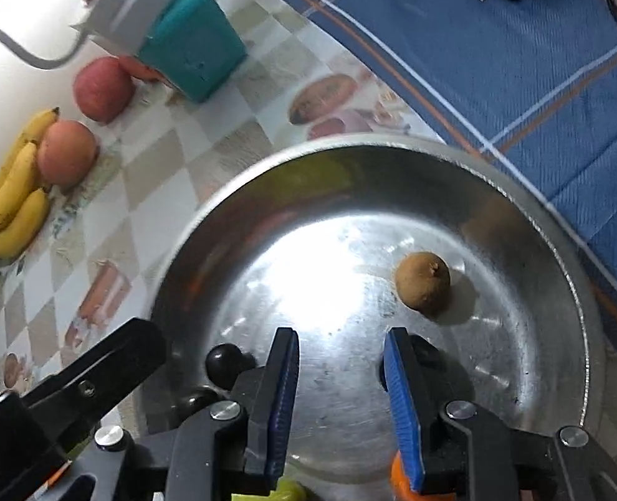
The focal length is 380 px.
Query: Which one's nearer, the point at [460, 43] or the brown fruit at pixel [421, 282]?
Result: brown fruit at pixel [421, 282]
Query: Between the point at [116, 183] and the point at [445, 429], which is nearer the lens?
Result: point at [445, 429]
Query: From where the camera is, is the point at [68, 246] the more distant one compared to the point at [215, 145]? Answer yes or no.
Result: yes
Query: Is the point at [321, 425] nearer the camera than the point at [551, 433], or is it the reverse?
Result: point at [551, 433]
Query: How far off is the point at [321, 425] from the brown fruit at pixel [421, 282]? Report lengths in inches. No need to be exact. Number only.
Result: 3
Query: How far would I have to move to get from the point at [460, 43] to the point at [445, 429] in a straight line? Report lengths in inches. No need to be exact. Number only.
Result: 10
